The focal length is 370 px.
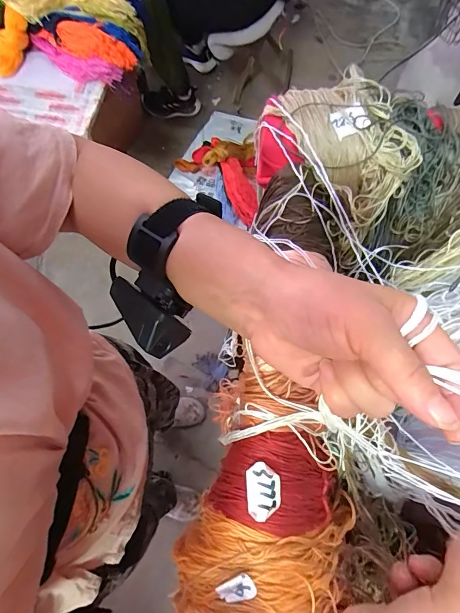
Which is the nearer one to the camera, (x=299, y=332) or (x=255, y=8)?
(x=299, y=332)

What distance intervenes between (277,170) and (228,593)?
11.35 inches

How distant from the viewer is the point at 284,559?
215 millimetres

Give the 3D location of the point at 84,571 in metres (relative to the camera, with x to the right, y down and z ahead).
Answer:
(-0.138, 0.251, 0.352)

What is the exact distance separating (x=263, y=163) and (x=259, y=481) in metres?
0.238

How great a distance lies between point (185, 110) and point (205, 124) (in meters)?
0.109

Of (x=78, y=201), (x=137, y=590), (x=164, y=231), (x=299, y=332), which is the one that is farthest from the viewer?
(x=137, y=590)

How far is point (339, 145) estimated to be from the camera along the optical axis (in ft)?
0.919

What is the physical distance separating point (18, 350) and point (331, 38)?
8.487ft

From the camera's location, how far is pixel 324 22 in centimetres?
220.0

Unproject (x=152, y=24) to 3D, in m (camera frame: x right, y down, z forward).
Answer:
(-0.250, -0.909, 1.196)

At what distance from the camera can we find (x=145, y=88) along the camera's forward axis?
1.713m

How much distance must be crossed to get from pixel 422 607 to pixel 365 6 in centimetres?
276.7

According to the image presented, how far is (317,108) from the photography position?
286 mm

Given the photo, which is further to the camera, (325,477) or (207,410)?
(207,410)

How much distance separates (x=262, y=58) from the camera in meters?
1.860

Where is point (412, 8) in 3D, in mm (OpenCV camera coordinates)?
(958, -1563, 1949)

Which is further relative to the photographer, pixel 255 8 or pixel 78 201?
pixel 255 8

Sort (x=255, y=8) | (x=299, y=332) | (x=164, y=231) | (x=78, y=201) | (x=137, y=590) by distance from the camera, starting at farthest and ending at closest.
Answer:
(x=255, y=8) > (x=137, y=590) > (x=78, y=201) > (x=164, y=231) > (x=299, y=332)

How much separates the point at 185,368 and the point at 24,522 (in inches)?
42.46

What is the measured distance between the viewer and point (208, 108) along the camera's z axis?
175.1 centimetres

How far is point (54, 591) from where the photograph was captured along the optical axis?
1.129ft

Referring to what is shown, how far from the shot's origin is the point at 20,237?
254 mm
